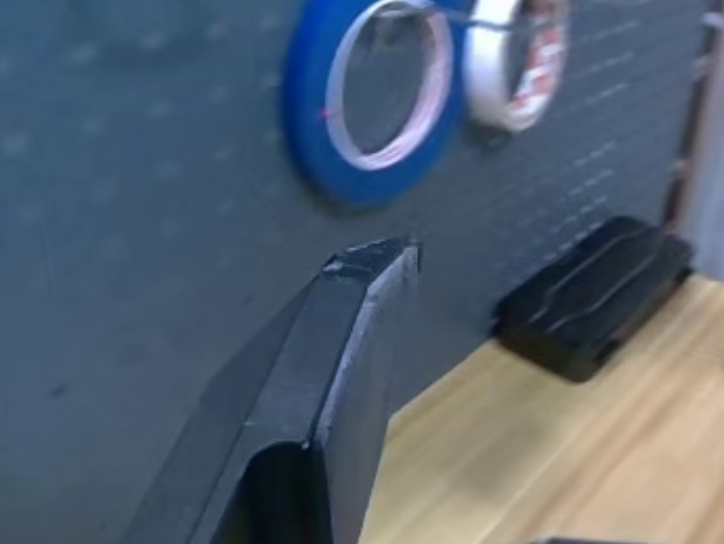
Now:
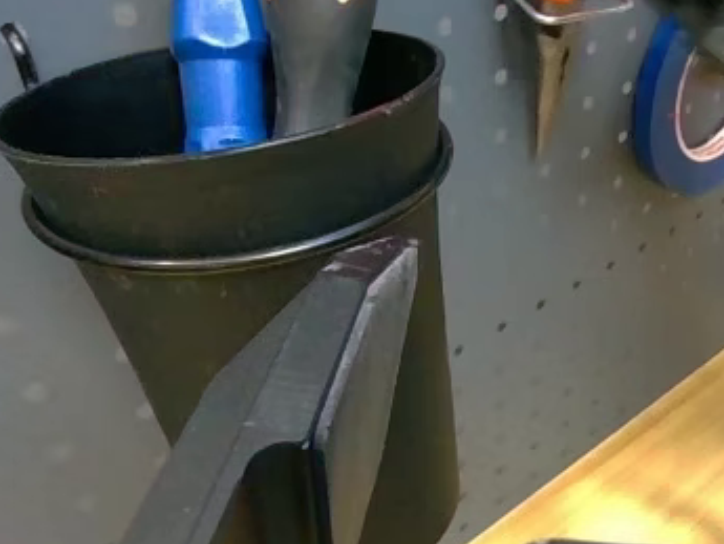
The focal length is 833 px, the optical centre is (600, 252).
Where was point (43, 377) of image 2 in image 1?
out of view
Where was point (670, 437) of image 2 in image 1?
hidden
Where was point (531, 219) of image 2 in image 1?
[154, 225]
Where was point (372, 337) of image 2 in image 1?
on the gripper
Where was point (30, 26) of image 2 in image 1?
out of view
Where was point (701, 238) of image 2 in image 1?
hidden
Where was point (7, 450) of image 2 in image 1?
out of view
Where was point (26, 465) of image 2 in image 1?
out of view
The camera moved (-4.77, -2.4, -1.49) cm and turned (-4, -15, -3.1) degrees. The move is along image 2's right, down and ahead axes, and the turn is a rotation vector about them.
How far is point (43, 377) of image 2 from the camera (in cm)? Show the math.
Same point in image 1: out of view, so can't triangulate
Depth ≈ 21.7 cm
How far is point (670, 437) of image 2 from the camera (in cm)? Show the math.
Same point in image 1: hidden, so can't triangulate
Depth ≈ 50.0 cm
